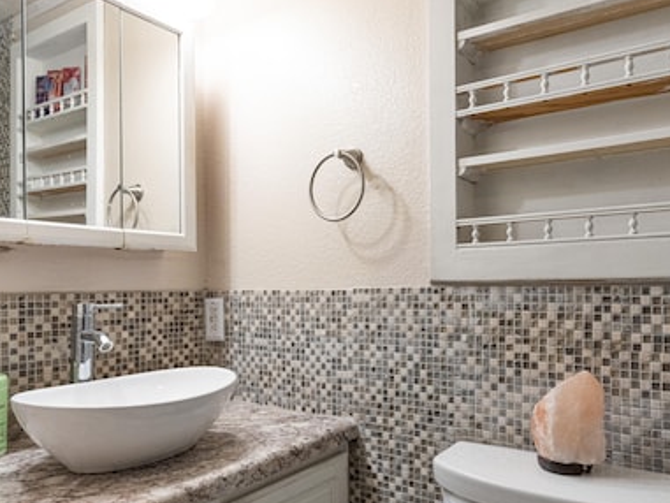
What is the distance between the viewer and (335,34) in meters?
1.41

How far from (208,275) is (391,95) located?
0.84m

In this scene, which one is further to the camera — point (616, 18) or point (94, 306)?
point (94, 306)

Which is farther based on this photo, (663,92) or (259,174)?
(259,174)

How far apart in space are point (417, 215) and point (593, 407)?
1.97 ft

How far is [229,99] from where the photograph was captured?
5.41 feet

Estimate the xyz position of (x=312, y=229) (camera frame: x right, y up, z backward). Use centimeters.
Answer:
(-6, 6, -141)

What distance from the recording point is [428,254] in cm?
118

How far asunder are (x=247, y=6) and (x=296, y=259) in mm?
825

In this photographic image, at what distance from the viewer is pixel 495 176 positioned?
1.16m

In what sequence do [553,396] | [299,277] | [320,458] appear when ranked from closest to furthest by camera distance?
[553,396]
[320,458]
[299,277]

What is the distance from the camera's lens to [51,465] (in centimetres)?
101

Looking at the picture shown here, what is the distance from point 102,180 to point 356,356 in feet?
2.71

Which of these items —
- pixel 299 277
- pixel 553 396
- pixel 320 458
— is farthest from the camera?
pixel 299 277

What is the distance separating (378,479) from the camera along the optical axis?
119cm

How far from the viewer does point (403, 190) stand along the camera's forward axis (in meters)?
1.25

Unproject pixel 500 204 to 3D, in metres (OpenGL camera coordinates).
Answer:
(0.40, 0.11, -1.14)

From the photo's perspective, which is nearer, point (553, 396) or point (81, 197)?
point (553, 396)

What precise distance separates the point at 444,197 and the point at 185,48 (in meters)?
0.98

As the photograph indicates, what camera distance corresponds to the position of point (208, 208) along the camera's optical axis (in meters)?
1.69

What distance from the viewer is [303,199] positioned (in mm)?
1444

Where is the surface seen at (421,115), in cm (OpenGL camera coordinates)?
(22, 34, -122)

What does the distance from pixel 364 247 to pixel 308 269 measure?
0.20m
